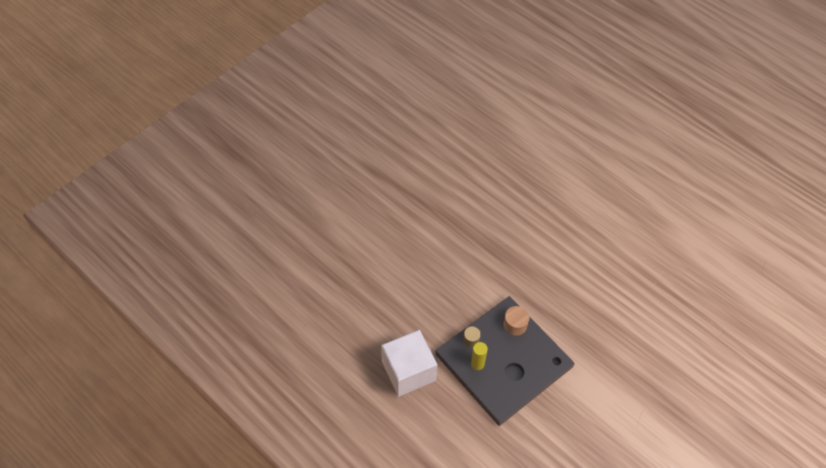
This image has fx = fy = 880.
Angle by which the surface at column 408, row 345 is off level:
0 deg
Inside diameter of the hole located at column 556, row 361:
0.8cm
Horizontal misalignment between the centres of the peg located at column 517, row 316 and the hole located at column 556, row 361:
5.0cm
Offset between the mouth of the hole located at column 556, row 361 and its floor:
0.8cm
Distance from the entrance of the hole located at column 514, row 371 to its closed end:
0.8cm
